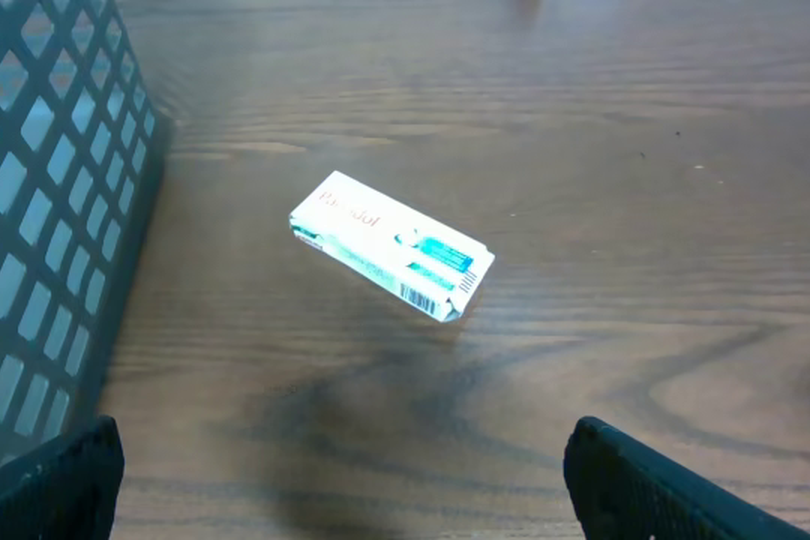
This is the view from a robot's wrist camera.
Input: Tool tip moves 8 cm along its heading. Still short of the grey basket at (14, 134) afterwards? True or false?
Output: true
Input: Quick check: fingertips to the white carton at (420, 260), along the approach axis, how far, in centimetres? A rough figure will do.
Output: 20 cm.
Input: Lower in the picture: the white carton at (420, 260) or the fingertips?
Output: In the picture, the fingertips appear lower than the white carton at (420, 260).
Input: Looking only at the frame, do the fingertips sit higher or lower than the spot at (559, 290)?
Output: The fingertips are lower in the frame.
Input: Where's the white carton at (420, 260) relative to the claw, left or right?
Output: Right, as far as I can tell.
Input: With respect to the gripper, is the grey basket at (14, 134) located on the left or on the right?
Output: Left!
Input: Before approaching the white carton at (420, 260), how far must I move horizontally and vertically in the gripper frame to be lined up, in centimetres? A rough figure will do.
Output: Move 5 cm to the right and 5 cm down.
